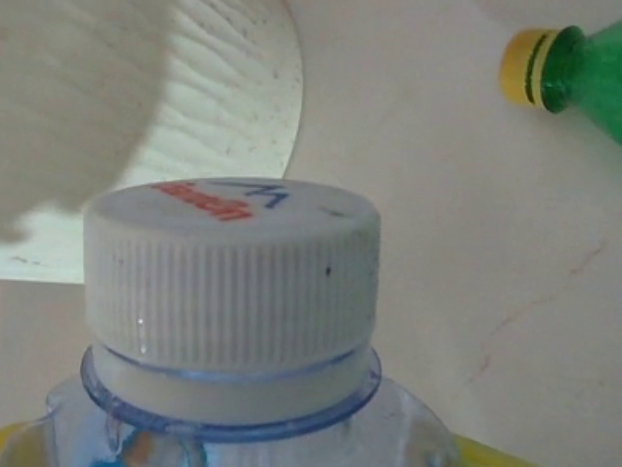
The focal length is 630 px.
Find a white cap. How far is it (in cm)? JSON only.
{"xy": [233, 286], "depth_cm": 6.7}
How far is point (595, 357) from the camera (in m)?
0.240
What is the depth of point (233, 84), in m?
0.304
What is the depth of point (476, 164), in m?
0.284
